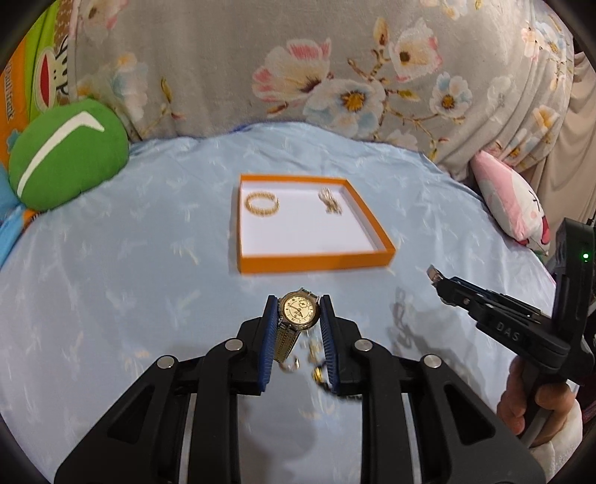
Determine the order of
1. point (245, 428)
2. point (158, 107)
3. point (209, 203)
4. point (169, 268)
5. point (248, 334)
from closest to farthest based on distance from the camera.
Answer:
point (248, 334) < point (245, 428) < point (169, 268) < point (209, 203) < point (158, 107)

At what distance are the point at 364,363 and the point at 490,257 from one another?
1.707 ft

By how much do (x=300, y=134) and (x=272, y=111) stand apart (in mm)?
96

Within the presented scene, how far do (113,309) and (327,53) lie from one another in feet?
2.018

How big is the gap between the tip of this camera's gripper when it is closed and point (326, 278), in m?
0.153

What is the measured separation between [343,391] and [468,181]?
35.21 inches

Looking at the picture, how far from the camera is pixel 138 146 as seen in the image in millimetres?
463

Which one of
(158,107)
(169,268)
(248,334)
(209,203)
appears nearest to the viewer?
(248,334)

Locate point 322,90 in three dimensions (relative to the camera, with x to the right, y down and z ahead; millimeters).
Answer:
(59, -373, 476)

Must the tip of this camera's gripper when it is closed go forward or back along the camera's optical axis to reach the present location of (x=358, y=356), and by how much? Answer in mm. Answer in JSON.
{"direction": "back", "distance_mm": 61}

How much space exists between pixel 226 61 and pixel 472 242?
0.690m

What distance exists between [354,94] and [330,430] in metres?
0.643

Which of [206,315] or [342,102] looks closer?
[206,315]

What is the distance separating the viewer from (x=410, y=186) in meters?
0.502

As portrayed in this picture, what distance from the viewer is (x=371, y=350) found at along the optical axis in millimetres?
70

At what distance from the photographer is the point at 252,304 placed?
235mm

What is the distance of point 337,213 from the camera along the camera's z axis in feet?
1.289

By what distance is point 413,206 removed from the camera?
1.513 ft

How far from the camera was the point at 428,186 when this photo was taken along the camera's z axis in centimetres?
56.0

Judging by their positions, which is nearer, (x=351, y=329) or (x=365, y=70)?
(x=351, y=329)

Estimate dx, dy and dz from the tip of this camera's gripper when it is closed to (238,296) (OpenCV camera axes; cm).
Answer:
(-6.4, 2.5, 11.0)

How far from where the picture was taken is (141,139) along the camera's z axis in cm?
47.0

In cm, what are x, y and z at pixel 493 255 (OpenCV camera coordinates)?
(46.2, 3.2, 39.3)

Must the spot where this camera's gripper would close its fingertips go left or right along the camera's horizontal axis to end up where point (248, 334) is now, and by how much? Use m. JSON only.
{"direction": "left", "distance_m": 0.020}

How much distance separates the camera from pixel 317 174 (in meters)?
0.492

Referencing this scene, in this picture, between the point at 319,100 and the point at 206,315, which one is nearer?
the point at 206,315

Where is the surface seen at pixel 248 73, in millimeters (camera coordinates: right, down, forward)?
(-115, -389, 416)
